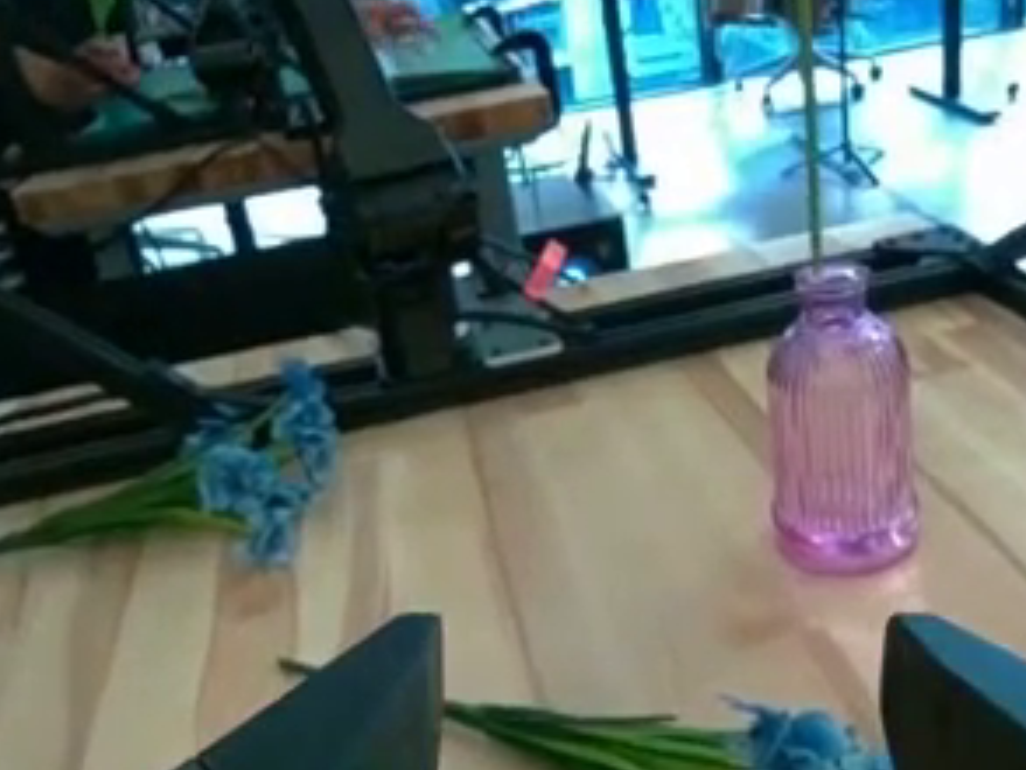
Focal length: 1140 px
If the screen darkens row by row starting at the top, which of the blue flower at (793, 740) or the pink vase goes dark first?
The pink vase.
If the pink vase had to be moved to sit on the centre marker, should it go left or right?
Left.
